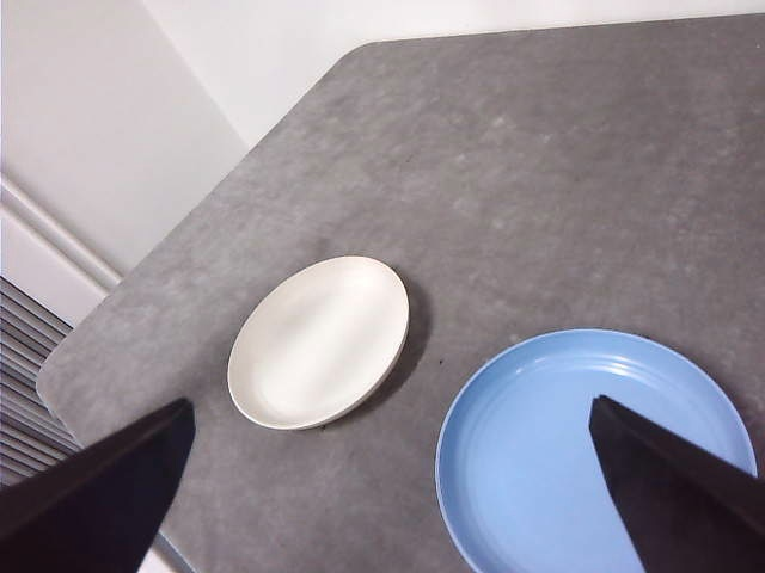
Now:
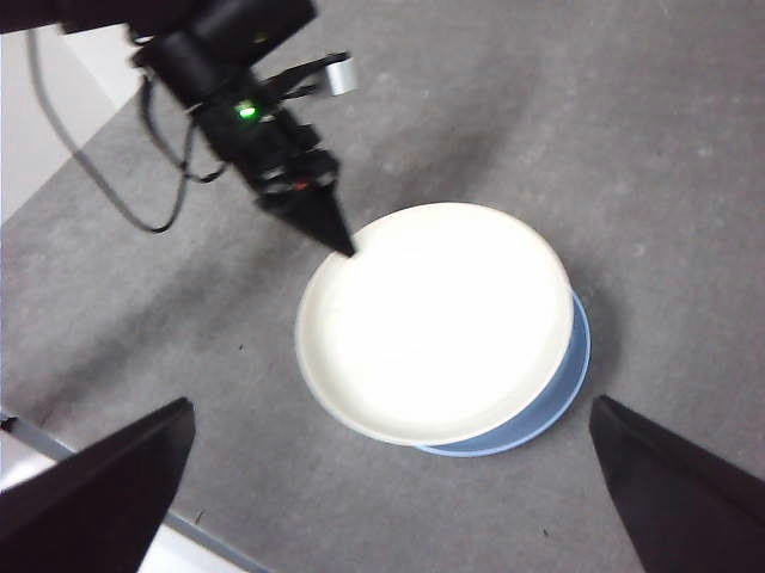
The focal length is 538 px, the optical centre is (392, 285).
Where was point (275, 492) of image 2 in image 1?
out of view
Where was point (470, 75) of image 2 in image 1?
[600, 116]
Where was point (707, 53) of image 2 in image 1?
out of view
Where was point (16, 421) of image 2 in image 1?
hidden
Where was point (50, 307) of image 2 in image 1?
[156, 362]
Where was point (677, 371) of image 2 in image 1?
out of view
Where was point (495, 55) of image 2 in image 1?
[632, 91]
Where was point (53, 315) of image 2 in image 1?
[156, 371]
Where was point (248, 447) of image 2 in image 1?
[318, 552]
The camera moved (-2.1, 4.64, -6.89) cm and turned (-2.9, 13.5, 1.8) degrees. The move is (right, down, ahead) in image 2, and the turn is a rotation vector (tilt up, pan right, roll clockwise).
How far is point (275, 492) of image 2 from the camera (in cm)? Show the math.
Same point in image 1: out of view, so can't triangulate
Estimated depth ≈ 43.8 cm
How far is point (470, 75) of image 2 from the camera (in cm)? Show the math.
Same point in image 1: (600, 116)
Lens distortion: small
With the camera's turn undone = (600, 116) rotated by (2.9, -13.5, -1.8) degrees = (461, 92)
Parallax in y = 92 - 75 = 17 px
Pixels from centre = 92 - 285 = -193 px
Depth = (focal length × move down - pixels from centre × move ahead) / parallax = (538 × 4.64 - (-193) × (-6.89)) / 17 = (2496.32 - 1329.77) / 17 = 1166.55 / 17 = 68.6 cm
